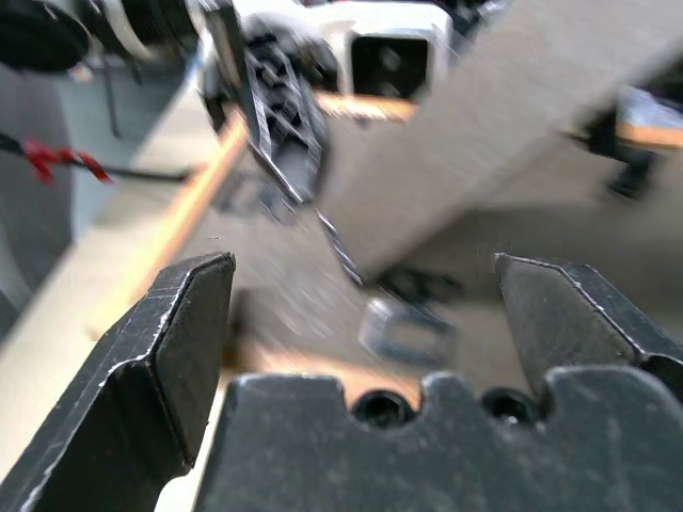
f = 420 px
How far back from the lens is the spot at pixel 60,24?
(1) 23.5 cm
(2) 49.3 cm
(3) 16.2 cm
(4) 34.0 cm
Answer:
(1) 23.5 cm
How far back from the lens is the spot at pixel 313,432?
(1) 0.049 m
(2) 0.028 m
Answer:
(1) 0.049 m
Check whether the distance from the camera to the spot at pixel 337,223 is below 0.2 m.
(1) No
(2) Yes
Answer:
(2) Yes
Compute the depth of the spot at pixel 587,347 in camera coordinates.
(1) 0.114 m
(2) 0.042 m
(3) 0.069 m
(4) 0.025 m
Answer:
(3) 0.069 m
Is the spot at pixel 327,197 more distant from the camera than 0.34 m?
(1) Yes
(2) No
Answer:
(2) No
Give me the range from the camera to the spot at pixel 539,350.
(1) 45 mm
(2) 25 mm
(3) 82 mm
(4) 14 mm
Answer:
(3) 82 mm
